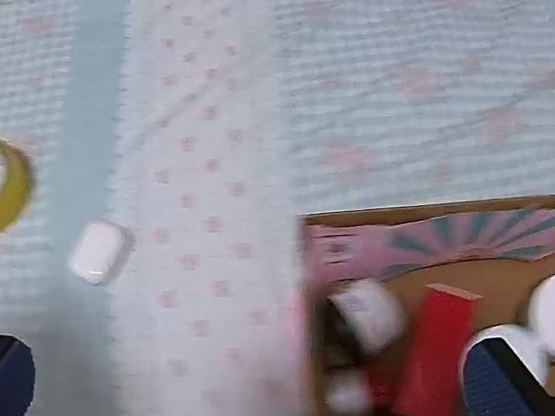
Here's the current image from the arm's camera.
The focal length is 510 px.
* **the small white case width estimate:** 0.048 m
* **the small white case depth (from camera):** 0.443 m
